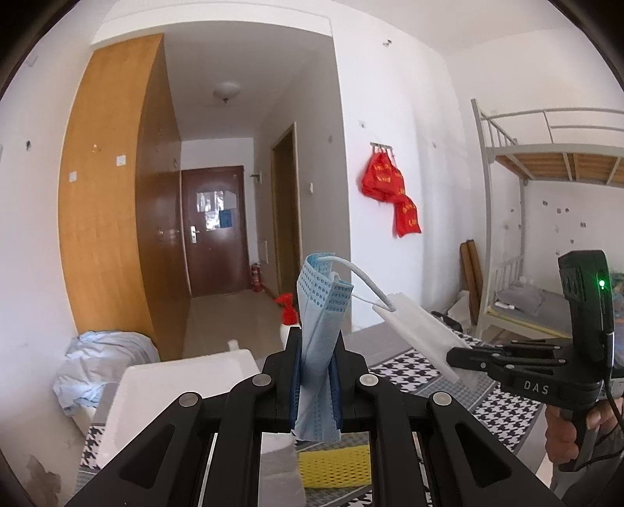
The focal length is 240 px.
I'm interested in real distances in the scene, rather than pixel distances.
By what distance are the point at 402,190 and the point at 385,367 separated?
130.1 cm

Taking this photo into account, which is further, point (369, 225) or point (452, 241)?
point (452, 241)

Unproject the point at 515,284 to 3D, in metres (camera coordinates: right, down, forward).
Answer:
(1.641, 0.106, 1.437)

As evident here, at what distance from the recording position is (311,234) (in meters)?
1.976

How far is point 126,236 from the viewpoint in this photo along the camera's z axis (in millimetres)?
1008

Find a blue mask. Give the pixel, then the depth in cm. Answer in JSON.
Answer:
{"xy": [320, 332], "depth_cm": 8.9}

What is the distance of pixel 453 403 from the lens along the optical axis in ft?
0.201

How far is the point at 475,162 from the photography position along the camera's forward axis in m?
1.955

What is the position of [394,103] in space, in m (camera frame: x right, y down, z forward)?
(0.632, -1.321, 1.474)

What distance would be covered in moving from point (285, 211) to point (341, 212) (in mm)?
1403

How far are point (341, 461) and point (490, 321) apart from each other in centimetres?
150.2

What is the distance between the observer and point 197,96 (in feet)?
6.048

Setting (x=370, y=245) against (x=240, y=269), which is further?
(x=240, y=269)

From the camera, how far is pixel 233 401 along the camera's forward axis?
0.219 feet

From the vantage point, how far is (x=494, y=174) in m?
1.694

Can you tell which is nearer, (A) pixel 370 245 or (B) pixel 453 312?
(A) pixel 370 245

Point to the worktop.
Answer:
(503, 413)

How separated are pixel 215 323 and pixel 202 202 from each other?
193.7 centimetres

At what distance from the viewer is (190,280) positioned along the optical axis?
343.5cm
